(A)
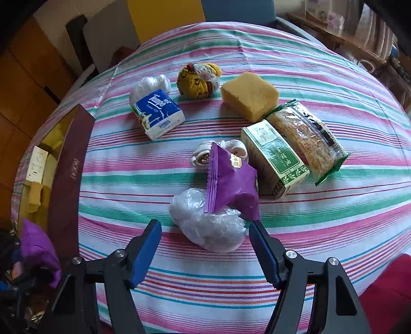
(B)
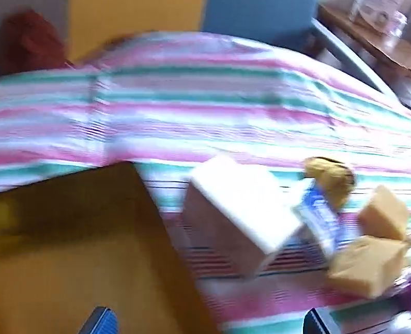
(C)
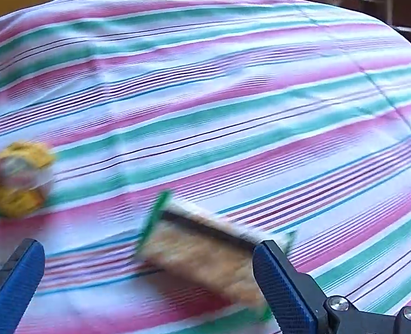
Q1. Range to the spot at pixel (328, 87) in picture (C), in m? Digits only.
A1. 0.307

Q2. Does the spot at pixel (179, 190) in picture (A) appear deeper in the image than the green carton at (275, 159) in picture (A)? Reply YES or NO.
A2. YES

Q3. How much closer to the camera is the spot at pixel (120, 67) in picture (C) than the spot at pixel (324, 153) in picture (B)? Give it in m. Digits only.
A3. 0.120

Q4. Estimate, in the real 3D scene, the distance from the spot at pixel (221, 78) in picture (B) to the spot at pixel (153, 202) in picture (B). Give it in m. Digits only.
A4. 0.270

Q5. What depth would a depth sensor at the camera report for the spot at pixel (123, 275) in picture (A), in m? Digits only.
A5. 0.060

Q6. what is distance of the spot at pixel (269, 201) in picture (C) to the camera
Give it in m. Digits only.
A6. 0.229

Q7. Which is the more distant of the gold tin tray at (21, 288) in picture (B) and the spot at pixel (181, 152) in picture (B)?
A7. spot at pixel (181, 152) in picture (B)

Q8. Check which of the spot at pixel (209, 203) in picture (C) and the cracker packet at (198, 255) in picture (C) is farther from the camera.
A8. spot at pixel (209, 203) in picture (C)

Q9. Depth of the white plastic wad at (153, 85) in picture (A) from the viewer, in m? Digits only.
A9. 0.202

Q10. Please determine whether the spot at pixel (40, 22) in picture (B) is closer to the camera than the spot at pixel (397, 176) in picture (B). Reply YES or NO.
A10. NO

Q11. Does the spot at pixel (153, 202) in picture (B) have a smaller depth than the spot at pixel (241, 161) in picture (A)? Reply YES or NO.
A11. NO

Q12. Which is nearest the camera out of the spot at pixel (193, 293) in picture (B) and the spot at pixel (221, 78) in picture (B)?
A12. spot at pixel (193, 293) in picture (B)

